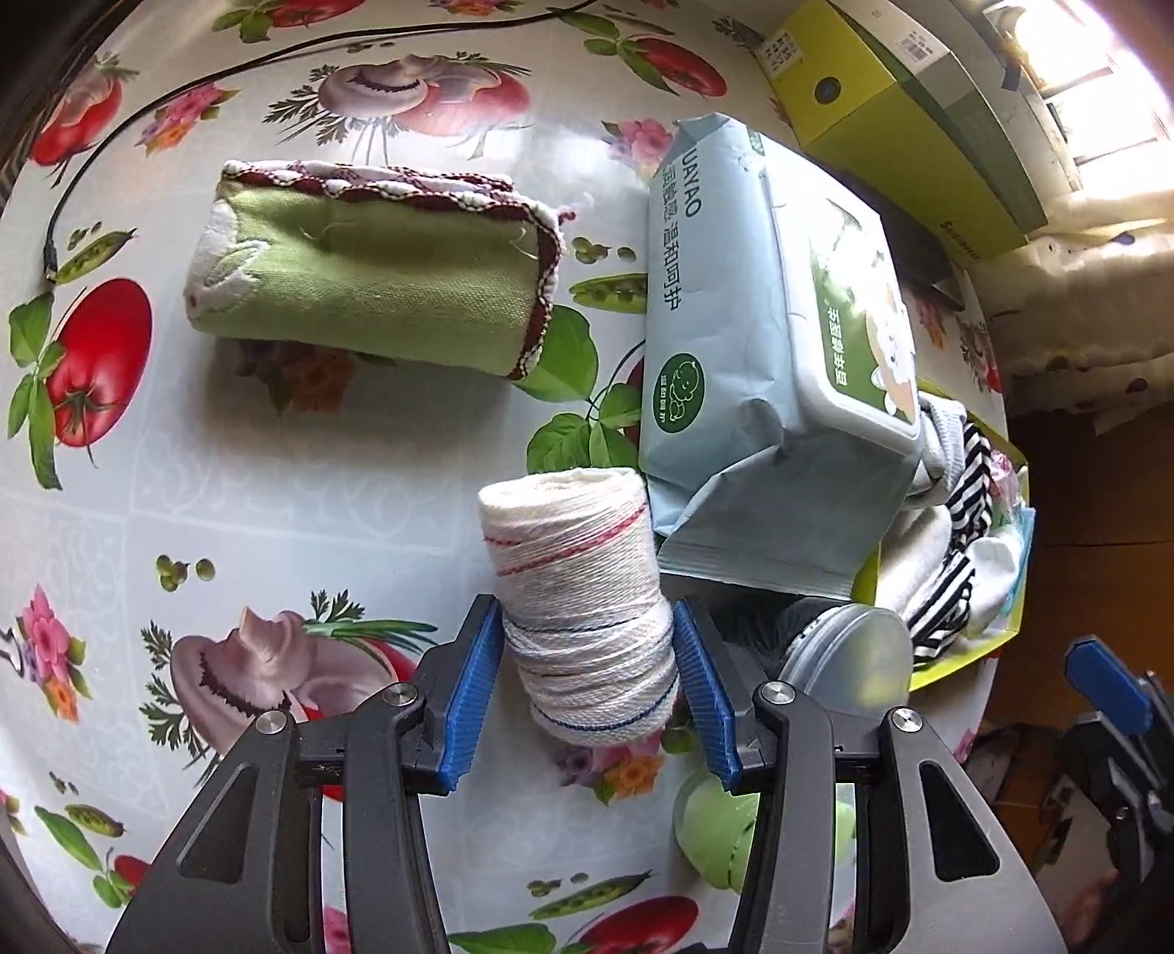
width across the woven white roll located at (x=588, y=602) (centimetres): 4
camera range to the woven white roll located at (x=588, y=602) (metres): 0.10
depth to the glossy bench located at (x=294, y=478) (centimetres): 12
